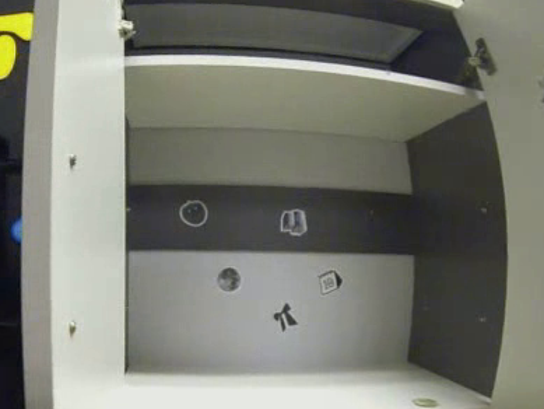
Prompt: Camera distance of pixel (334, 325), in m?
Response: Somewhere near 0.770 m.

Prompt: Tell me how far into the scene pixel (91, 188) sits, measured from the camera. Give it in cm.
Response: I'd say 26.8 cm.

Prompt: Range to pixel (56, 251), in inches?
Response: Roughly 7.4 in from the viewpoint.

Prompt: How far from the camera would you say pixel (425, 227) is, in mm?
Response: Around 790 mm.

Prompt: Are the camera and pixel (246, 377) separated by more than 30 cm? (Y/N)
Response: Y

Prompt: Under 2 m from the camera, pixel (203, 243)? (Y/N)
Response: Y

